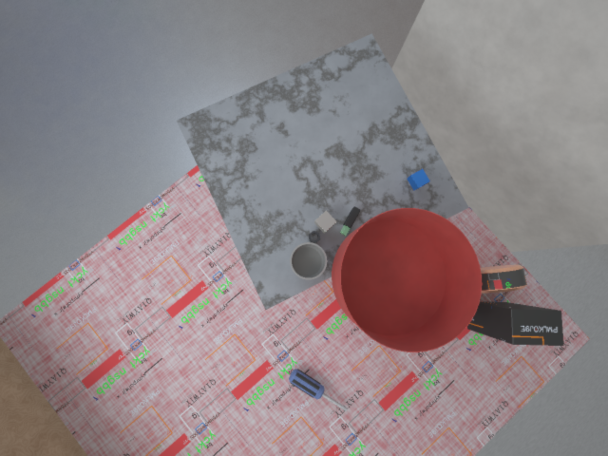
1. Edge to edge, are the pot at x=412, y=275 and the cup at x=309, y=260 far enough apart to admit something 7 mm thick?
Yes
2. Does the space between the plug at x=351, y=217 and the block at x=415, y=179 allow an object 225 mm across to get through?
No
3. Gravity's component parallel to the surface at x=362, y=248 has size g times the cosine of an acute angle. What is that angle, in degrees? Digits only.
90
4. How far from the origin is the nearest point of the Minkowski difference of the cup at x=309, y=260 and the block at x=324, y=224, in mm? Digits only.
28
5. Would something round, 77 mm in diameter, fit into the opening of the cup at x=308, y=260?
No
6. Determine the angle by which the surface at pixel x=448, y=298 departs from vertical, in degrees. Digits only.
1
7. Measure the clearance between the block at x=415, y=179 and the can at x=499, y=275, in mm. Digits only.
160
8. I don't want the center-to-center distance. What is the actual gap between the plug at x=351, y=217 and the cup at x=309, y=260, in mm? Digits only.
48
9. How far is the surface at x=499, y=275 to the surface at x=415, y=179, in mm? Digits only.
202
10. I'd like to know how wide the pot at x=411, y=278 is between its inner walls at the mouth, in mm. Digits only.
198
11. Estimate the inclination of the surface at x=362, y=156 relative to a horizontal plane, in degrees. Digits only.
0
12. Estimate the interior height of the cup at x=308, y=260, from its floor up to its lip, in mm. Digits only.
42
